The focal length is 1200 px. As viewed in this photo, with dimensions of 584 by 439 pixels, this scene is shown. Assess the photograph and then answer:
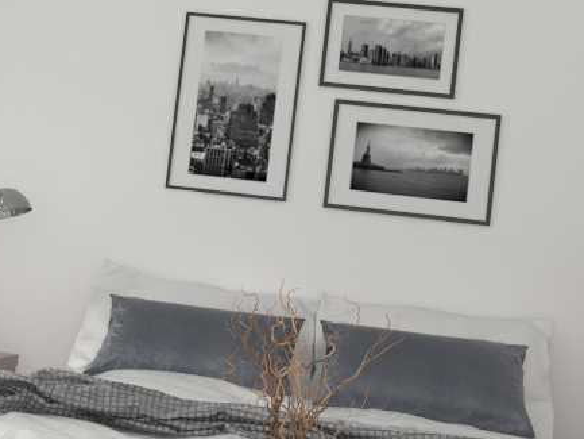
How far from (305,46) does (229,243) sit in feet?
3.11

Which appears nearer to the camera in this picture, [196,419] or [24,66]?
[196,419]

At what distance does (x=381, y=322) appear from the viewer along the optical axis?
5008 mm

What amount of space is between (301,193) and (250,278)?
0.44 metres

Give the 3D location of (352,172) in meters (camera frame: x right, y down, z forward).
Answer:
(0.26, -0.21, 5.35)

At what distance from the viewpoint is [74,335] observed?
535 cm

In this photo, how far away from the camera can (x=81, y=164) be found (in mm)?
5398

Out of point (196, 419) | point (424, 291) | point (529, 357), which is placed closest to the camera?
point (196, 419)

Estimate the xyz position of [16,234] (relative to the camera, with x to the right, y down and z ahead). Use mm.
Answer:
(-1257, 69, 5382)

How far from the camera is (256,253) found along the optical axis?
17.5 feet

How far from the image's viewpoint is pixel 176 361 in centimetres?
464

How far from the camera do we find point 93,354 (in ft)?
15.9

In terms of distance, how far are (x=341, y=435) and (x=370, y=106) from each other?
7.23 feet

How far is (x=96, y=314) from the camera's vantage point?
5015 mm

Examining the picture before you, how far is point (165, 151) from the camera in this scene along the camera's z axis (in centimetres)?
539

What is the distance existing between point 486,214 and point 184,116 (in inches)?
55.0

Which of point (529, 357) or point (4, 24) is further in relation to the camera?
point (4, 24)

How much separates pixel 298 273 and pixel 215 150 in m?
0.66

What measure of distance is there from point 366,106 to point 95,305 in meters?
1.49

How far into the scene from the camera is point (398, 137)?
5.36 meters

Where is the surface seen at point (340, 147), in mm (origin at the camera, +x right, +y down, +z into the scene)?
(211, -318, 5361)

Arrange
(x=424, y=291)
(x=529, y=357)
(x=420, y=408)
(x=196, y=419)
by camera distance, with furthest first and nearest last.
(x=424, y=291)
(x=529, y=357)
(x=420, y=408)
(x=196, y=419)

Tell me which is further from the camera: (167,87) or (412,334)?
(167,87)
